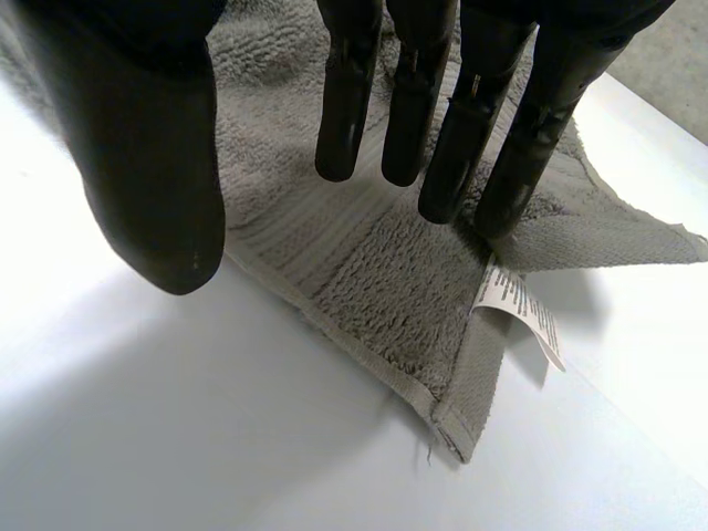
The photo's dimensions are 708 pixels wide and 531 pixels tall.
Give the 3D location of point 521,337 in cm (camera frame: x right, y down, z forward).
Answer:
(7.1, 3.2, 18.0)

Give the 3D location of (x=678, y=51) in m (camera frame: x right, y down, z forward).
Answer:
(0.401, -0.257, 0.527)

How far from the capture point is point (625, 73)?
22.22 inches

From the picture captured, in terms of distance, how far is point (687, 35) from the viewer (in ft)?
1.697

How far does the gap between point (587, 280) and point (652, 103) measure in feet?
1.612

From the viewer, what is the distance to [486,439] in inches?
5.84

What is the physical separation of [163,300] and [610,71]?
650 millimetres

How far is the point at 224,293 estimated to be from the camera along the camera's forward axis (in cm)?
14.3

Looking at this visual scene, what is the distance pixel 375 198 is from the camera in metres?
0.191

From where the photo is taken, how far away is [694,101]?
0.539 meters

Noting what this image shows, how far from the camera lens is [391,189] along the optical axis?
197 millimetres

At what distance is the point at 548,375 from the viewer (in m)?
0.176

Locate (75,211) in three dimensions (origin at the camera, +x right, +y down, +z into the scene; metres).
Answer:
(-0.089, -0.016, 0.140)

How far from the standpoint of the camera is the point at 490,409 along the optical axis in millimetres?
156

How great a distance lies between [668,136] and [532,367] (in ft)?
1.564
